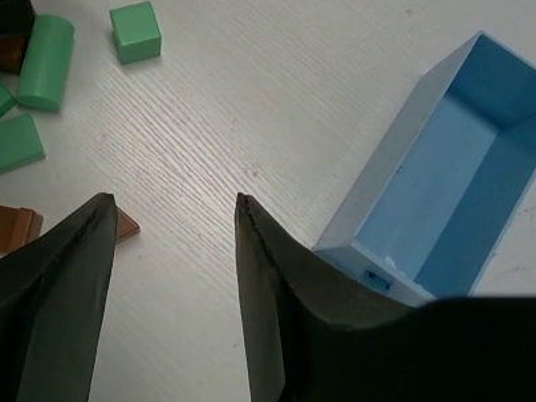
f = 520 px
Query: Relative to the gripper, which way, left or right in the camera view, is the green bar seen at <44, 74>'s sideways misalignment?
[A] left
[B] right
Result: [A] left
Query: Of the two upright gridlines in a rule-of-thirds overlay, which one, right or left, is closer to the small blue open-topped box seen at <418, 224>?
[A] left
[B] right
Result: [B] right
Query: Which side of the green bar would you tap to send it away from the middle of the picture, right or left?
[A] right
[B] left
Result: [A] right
